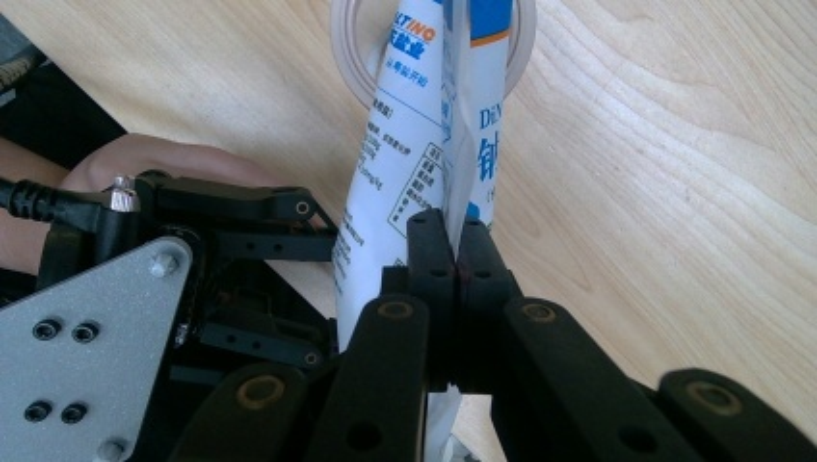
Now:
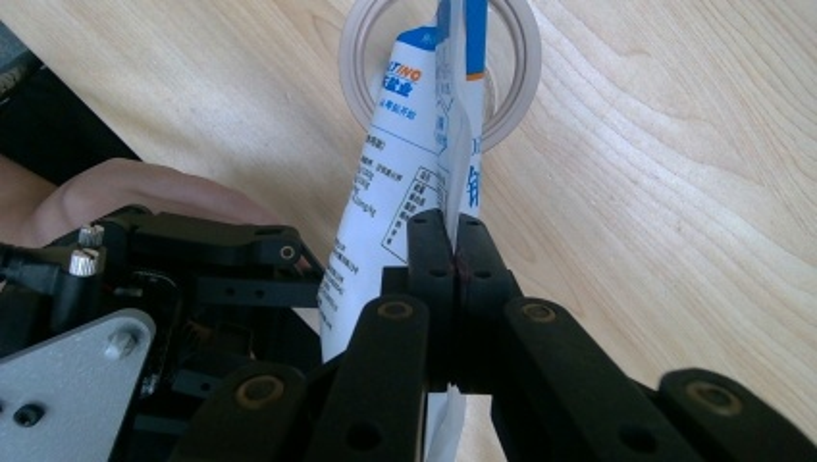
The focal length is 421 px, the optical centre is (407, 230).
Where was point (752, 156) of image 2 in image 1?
[762, 120]
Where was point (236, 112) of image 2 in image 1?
[234, 95]
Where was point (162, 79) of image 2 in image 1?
[161, 65]
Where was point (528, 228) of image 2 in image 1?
[532, 202]
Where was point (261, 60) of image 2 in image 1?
[257, 42]
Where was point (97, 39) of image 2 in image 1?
[95, 27]
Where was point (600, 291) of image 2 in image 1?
[607, 265]
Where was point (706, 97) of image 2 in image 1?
[712, 60]
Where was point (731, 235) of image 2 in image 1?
[742, 203]
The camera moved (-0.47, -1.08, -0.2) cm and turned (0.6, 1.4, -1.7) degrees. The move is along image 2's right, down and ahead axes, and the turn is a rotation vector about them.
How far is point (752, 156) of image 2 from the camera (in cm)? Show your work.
Same point in image 1: (762, 120)
Lens distortion: small
Without the rotation = (762, 120) rotated by (-0.6, -1.4, 1.7) degrees = (747, 137)
Shift in y = 137 - 156 = -19 px
Pixels from centre = 137 - 230 = -93 px
Depth = (focal length * move down - pixels from centre * move ahead) / shift = (421 * (-1.08) - (-93) * (-0.2)) / (-19) = (-454.68 - 18.6) / (-19) = -473.28 / (-19) = 24.9 cm
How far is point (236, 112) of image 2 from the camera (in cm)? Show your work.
Same point in image 1: (234, 95)
Lens distortion: small
Without the rotation = (234, 95) rotated by (-0.6, -1.4, 1.7) degrees = (227, 93)
Shift in y = 93 - 112 = -19 px
Pixels from centre = 93 - 230 = -137 px
Depth = (focal length * move down - pixels from centre * move ahead) / shift = (421 * (-1.08) - (-137) * (-0.2)) / (-19) = (-454.68 - 27.4) / (-19) = -482.08 / (-19) = 25.4 cm
